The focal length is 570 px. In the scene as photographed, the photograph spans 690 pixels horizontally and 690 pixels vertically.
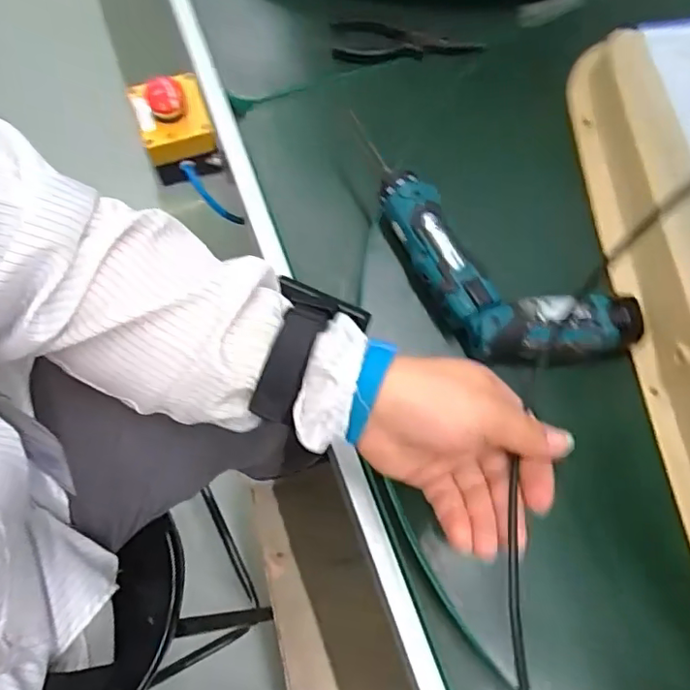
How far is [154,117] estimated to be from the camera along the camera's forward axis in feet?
1.863

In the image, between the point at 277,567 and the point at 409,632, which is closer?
the point at 409,632

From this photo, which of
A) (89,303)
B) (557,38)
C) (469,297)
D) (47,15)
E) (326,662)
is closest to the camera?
(89,303)

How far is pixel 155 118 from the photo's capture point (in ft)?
1.866

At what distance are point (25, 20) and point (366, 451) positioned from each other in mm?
1672

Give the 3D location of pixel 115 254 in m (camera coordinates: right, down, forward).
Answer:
(-0.130, -0.051, 0.325)

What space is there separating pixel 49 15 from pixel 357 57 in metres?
1.307

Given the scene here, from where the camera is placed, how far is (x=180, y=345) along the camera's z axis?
0.325 m

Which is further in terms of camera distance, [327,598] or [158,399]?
[327,598]

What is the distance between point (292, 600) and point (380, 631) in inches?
4.87

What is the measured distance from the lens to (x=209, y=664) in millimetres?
974

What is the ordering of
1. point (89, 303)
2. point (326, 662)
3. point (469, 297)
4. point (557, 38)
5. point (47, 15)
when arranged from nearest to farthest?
1. point (89, 303)
2. point (469, 297)
3. point (557, 38)
4. point (326, 662)
5. point (47, 15)

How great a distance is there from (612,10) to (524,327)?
35.6cm

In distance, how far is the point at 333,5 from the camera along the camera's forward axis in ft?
1.900

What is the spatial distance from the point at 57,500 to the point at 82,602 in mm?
71

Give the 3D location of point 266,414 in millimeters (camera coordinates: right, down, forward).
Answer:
(-45, 39, 325)

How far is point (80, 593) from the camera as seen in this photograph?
384mm

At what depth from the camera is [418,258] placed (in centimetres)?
44.3

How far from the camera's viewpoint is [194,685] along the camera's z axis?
95.8 cm

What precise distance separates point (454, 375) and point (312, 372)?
0.267ft

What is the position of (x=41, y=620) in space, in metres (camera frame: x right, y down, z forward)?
(-0.173, 0.157, 0.326)

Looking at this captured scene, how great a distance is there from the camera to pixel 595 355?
0.438 m

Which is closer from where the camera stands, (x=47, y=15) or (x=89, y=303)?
(x=89, y=303)
